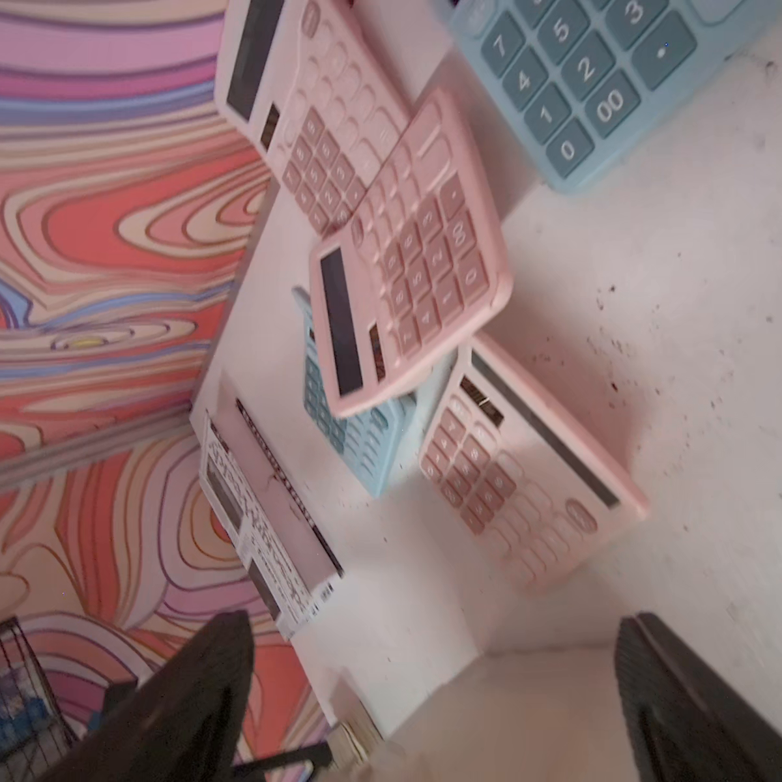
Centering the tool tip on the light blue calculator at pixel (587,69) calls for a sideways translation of 6 centimetres to the right.
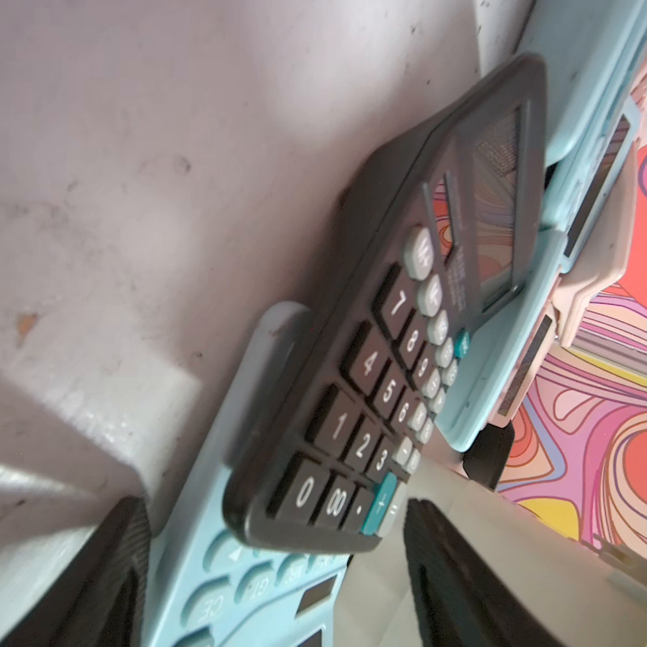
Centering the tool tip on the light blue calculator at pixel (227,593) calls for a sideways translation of 2 centimetres to the left.
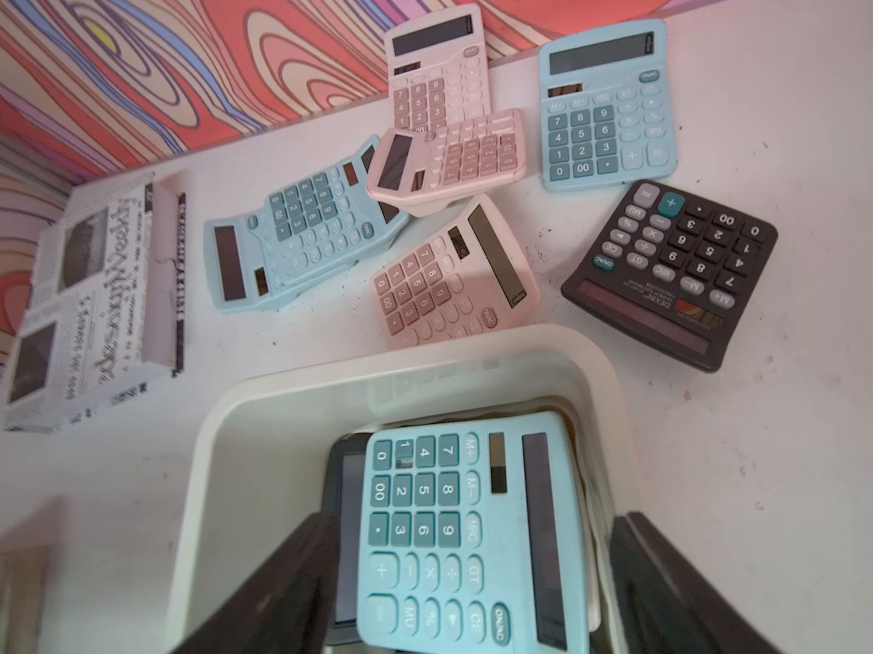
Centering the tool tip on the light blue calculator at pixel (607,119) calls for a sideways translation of 12 centimetres to the right.
